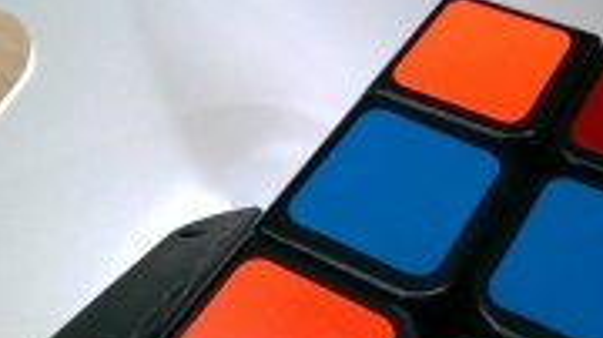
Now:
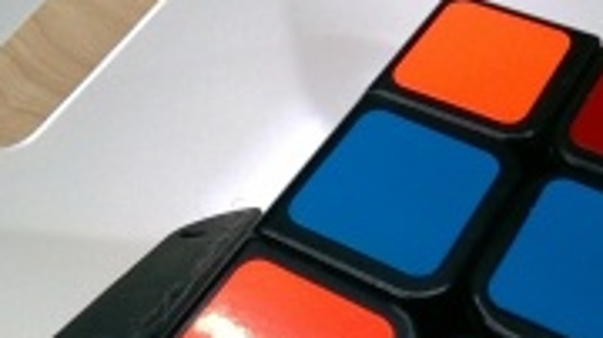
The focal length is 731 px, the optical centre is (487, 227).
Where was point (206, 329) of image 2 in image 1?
moved
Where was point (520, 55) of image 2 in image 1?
moved
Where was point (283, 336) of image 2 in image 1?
moved
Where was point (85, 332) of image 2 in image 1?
on the gripper
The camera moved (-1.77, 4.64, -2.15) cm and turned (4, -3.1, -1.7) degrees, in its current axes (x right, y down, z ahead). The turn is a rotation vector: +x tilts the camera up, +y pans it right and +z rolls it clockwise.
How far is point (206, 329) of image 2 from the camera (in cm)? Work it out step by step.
In image 1: it moved, so can't triangulate
Estimated depth ≈ 6.8 cm
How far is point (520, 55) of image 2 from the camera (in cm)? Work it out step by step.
In image 1: it moved, so can't triangulate
Estimated depth ≈ 8.6 cm
